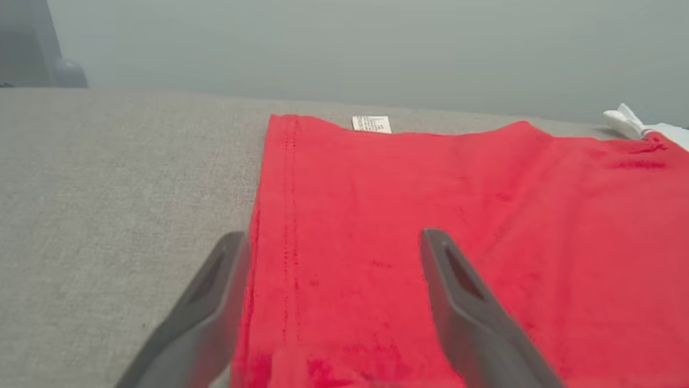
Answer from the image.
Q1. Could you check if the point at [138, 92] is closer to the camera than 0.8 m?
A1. yep

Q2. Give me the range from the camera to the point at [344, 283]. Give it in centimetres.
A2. approximately 17.8 cm

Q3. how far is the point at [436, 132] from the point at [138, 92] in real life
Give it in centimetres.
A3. approximately 21.2 cm

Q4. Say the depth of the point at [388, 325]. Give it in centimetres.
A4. approximately 16.5 cm

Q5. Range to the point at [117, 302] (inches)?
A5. approximately 6.5 in

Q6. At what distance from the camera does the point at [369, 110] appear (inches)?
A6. approximately 12.6 in

